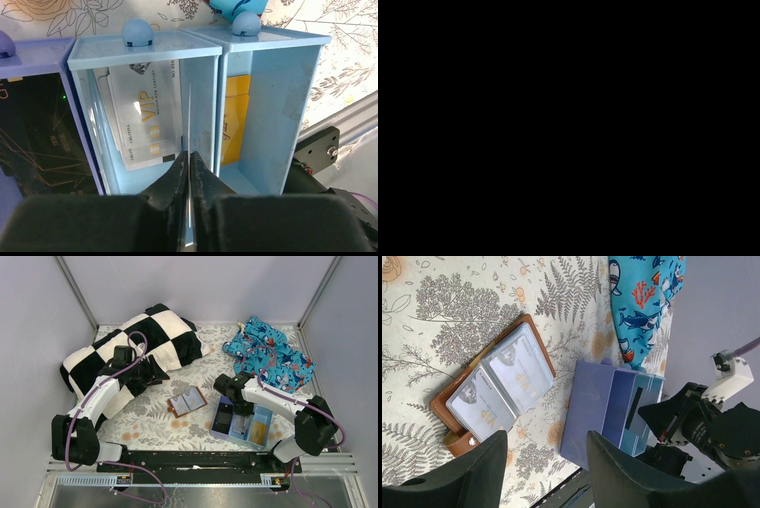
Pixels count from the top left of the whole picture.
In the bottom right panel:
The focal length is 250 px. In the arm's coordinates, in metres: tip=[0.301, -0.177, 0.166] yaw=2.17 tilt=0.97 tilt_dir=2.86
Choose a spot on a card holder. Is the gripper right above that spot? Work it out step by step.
Card holder: at (495, 383)
Spot straight below the gripper: (431, 386)
Offset right in the picture: about 0.068 m
Offset up in the picture: about -0.008 m
Picture right, in the arm's axes = (cos(yaw), sin(yaw)) = (cos(2.17), sin(2.17)) = (-0.564, 0.826)
Picture up, in the arm's axes = (-sin(yaw), cos(yaw)) = (-0.826, -0.564)
Move = offset right * picture right + offset up * picture up = 0.068 * (-0.564, 0.826) + (-0.008) * (-0.826, -0.564) = (-0.032, 0.061) m
Target = tip + move = (0.301, -0.177) + (-0.032, 0.061) = (0.269, -0.116) m
Distance to move = sqrt((-0.032)^2 + 0.061^2) = 0.069 m
Lined up (within 0.02 m)? 0.069 >= 0.02, so no
